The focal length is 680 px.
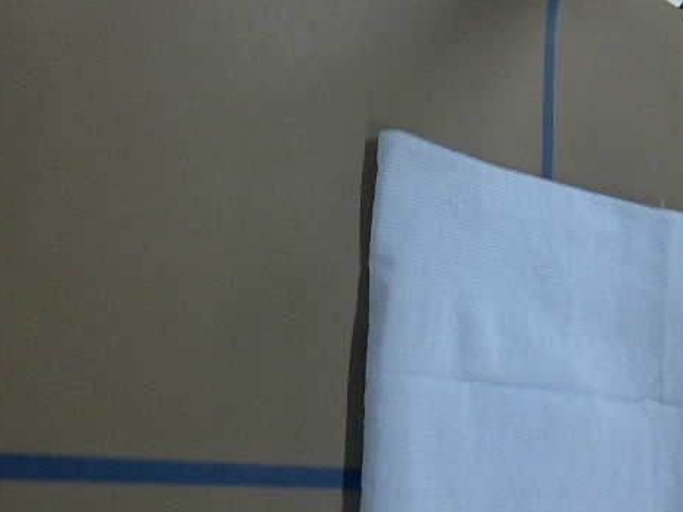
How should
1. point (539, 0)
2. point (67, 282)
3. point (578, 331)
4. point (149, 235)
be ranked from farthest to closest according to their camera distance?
point (539, 0)
point (578, 331)
point (149, 235)
point (67, 282)

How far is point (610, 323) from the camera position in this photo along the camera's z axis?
450mm

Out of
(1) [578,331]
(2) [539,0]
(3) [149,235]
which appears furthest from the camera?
(2) [539,0]

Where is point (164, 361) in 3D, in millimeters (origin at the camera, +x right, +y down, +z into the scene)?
(-76, 45, 294)

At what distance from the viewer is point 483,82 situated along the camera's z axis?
0.424 m

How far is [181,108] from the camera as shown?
0.316m

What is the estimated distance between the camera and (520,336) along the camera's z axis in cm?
40.4

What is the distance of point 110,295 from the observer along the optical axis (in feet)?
0.941

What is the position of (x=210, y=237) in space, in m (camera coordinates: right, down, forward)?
(-0.060, -0.009, 0.314)

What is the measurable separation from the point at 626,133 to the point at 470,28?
0.158m

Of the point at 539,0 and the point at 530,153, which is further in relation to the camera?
the point at 539,0

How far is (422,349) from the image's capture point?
14.31 inches

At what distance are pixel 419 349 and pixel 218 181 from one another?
0.138m

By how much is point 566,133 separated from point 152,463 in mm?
337

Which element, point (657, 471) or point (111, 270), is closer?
point (111, 270)

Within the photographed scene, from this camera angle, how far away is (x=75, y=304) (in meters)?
0.279

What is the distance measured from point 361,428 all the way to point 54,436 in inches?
5.59

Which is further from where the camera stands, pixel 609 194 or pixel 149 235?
pixel 609 194

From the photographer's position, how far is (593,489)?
415 millimetres

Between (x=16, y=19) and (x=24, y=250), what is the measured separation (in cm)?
9.7

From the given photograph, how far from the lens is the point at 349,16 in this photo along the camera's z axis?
37.6 cm

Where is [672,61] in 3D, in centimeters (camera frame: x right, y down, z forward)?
(27.4, -16.1, 54.9)
